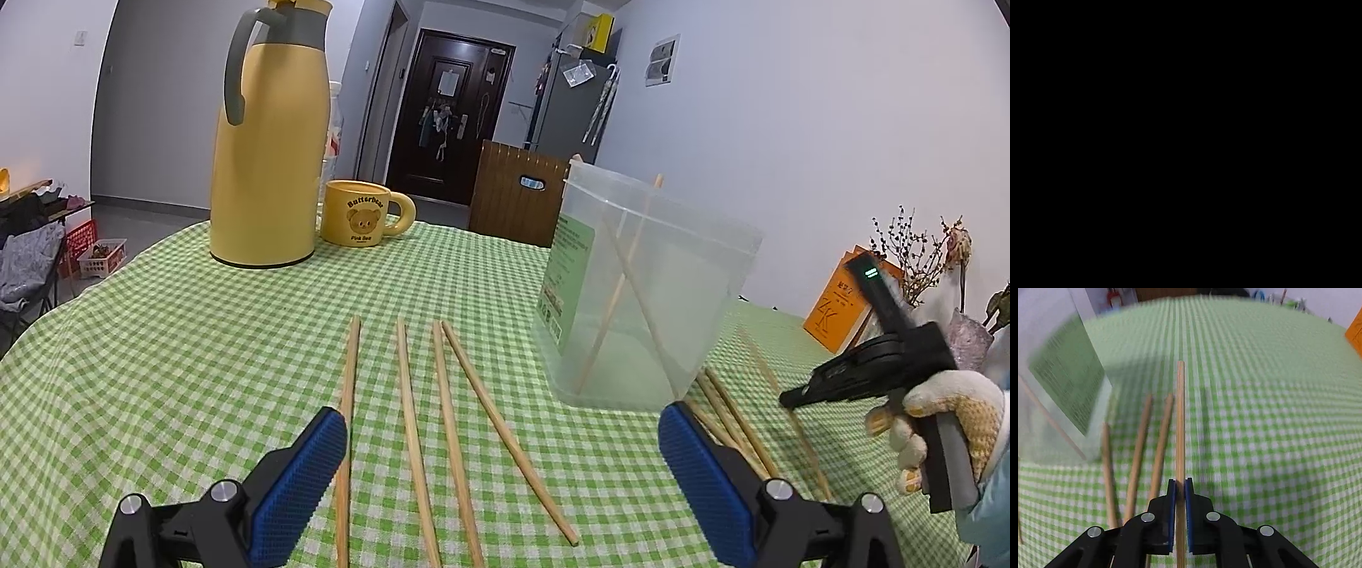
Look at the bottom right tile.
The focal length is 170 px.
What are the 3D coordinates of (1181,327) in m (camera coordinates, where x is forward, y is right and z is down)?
(0.292, -0.014, -0.193)

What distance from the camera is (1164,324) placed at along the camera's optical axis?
30.4cm

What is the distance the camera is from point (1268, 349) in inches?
9.89

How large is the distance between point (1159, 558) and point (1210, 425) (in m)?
0.142

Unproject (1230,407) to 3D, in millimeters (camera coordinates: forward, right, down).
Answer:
(193, 46, -23)

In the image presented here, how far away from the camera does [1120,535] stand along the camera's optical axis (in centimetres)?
6.0

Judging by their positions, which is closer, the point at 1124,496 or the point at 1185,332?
the point at 1124,496

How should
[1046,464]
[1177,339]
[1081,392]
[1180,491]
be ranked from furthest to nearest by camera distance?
1. [1177,339]
2. [1046,464]
3. [1081,392]
4. [1180,491]

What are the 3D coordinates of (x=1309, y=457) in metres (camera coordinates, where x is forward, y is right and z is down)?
(0.157, 0.135, 0.030)

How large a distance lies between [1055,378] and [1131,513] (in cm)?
13.5

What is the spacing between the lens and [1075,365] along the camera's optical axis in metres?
0.127

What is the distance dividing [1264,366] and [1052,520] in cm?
35.0

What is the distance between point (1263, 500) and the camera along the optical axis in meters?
0.141

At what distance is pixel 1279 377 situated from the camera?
0.217m

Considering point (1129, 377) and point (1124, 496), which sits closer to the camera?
point (1124, 496)

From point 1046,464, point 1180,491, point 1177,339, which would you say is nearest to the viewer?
point 1180,491

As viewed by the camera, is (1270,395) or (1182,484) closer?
(1182,484)

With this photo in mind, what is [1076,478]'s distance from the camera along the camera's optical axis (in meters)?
0.158

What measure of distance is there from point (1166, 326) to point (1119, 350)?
10.5 centimetres

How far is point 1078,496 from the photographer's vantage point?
148mm

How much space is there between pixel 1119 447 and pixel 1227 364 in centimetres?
17.9

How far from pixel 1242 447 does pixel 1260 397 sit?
73 millimetres

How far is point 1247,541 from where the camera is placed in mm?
64
